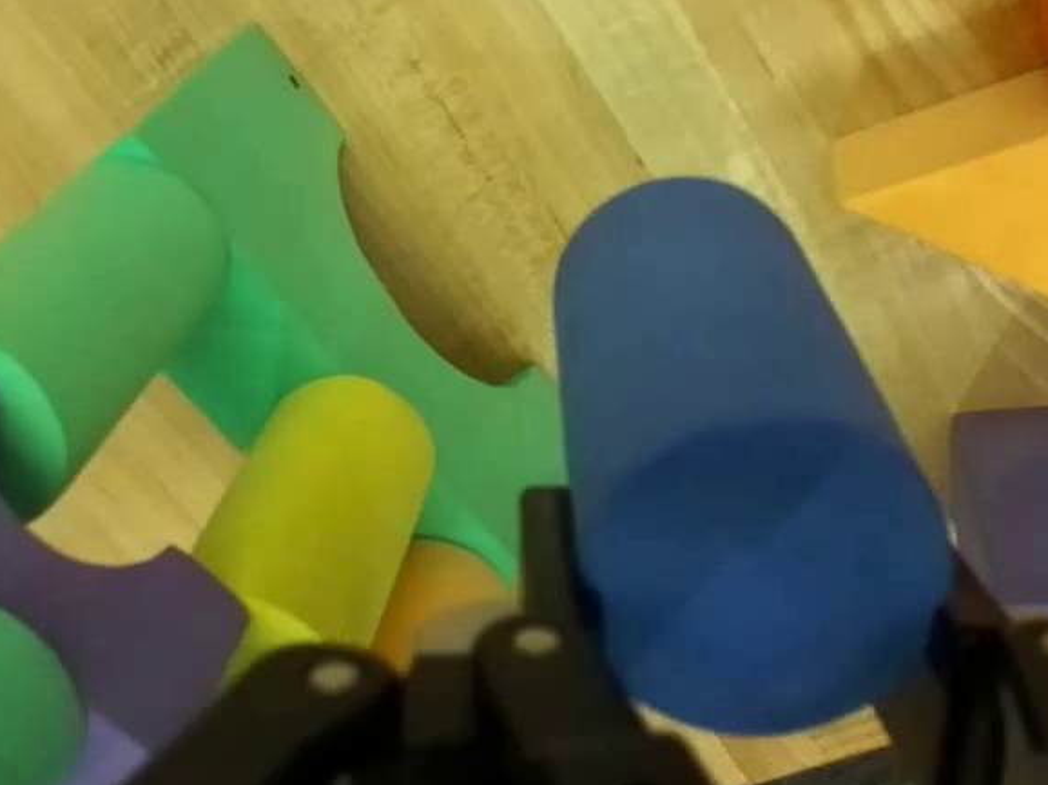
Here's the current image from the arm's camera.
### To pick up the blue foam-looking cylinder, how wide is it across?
about 3.5 cm

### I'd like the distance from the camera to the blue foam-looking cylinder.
about 13.8 cm

